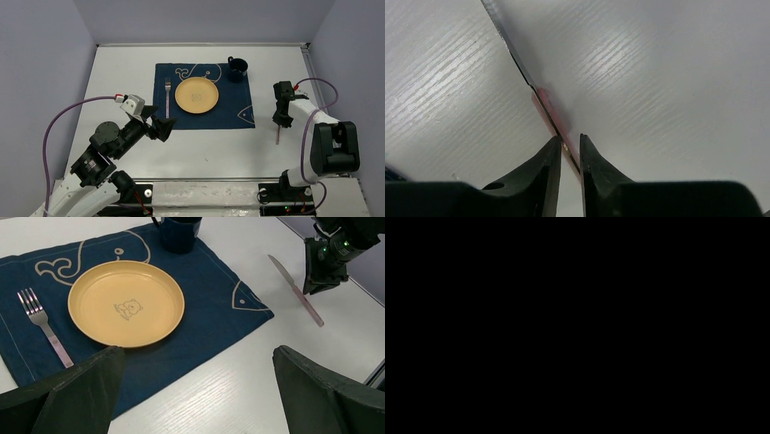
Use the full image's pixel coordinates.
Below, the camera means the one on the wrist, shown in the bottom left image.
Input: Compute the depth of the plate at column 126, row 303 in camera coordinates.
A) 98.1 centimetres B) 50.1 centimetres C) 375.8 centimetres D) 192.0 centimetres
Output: B
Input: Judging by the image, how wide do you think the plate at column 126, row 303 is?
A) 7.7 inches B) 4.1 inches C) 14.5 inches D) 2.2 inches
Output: A
